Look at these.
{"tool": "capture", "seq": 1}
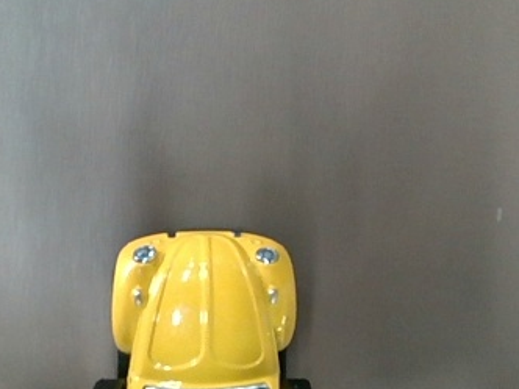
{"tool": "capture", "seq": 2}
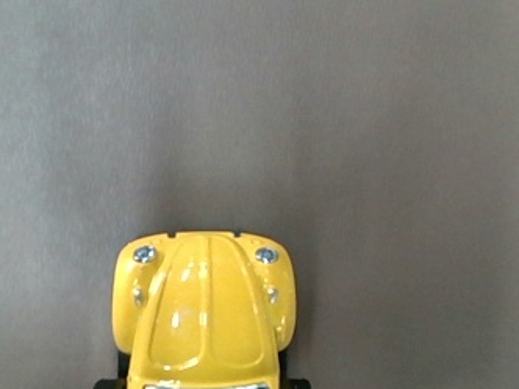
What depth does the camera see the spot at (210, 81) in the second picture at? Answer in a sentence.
That's 166 millimetres.
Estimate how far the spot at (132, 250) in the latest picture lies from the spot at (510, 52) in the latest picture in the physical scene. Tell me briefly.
Close to 120 millimetres.
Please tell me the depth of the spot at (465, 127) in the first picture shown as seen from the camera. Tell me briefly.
Depth: 176 millimetres.
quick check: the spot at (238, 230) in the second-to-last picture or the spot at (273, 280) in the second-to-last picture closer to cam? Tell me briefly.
Should be the spot at (273, 280) in the second-to-last picture.
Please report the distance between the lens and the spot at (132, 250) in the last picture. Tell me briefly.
About 145 millimetres from the camera.
